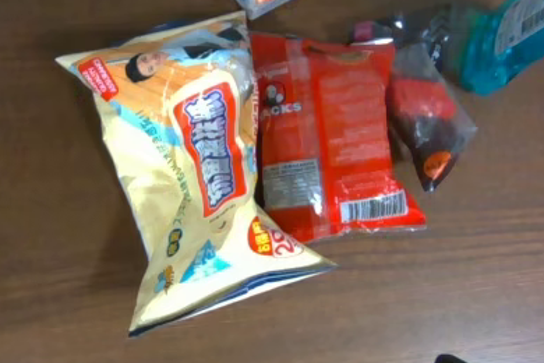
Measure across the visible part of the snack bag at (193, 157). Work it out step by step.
Real size ≈ 18.0 cm
Edge pixels: (160, 33), (232, 301)
Size in the image = √((232 - 160)² + (301 - 33)²) = 278 px
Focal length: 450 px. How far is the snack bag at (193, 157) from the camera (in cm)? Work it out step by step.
Distance from the camera = focal length · real size / size in the image = 450 · 18.0 / 278 = 29.1 cm
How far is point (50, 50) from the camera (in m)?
0.332
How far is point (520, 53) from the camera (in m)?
0.309
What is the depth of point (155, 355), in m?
0.321
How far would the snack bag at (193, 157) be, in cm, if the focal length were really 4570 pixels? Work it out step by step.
Distance from the camera = focal length · real size / size in the image = 4570 · 18.0 / 278 = 295.9 cm
